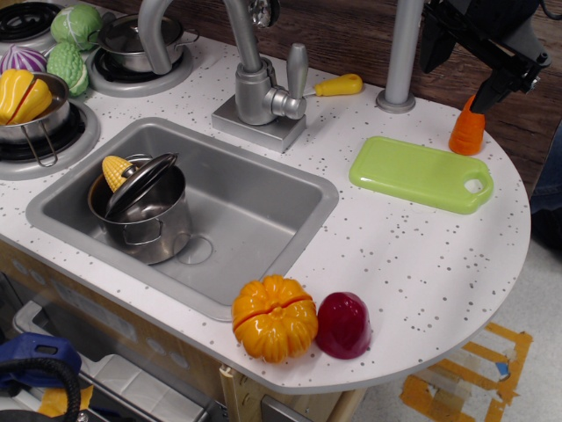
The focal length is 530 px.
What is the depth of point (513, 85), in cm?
38.1
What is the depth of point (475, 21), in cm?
37.0
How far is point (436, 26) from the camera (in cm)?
39.7
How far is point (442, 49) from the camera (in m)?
0.427
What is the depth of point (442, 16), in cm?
39.5
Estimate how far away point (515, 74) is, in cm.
37.1
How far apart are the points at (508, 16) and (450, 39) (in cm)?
7.1
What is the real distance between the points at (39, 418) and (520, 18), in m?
0.385
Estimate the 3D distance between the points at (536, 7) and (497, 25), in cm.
4.2
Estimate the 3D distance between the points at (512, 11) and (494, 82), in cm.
4.9
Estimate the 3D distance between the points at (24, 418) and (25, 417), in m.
0.001
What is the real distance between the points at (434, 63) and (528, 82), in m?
0.087
